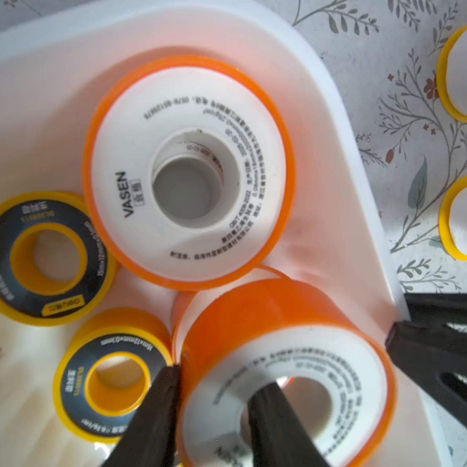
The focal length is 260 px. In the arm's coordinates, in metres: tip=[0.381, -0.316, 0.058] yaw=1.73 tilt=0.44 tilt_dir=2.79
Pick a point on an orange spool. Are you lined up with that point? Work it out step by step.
Orange spool: at (273, 329)
Spot straight below the gripper: (221, 379)
Gap right in the picture ≈ 0.008 m
Gap up in the picture ≈ 0.027 m
Picture right, in the arm's axes = (cos(yaw), sin(yaw)) = (cos(1.73), sin(1.73)) = (-0.159, 0.987)
Picture up, in the arm's axes = (-sin(yaw), cos(yaw)) = (-0.987, -0.159)
Move = gap right × picture right + gap up × picture up = 0.008 × (-0.159, 0.987) + 0.027 × (-0.987, -0.159) = (-0.028, 0.004) m
Goal = tip + move = (0.381, -0.316) + (-0.028, 0.004) = (0.353, -0.312) m
Length of the move = √((-0.028)² + 0.004²) = 0.028 m
Lined up (within 0.02 m)? 0.028 ≥ 0.02, so no
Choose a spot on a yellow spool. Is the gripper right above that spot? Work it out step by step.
Yellow spool: at (94, 406)
Spot straight below the gripper: (221, 379)
Gap right in the picture ≈ -0.051 m
Gap up in the picture ≈ -0.027 m
Picture right, in the arm's axes = (cos(yaw), sin(yaw)) = (cos(1.73), sin(1.73)) = (-0.159, 0.987)
Picture up, in the arm's axes = (-sin(yaw), cos(yaw)) = (-0.987, -0.159)
Move = gap right × picture right + gap up × picture up = -0.051 × (-0.159, 0.987) + (-0.027) × (-0.987, -0.159) = (0.035, -0.046) m
Goal = tip + move = (0.381, -0.316) + (0.035, -0.046) = (0.416, -0.362) m
Length of the move = √(0.035² + (-0.046)²) = 0.058 m
Lined up (within 0.02 m)? 0.058 ≥ 0.02, so no
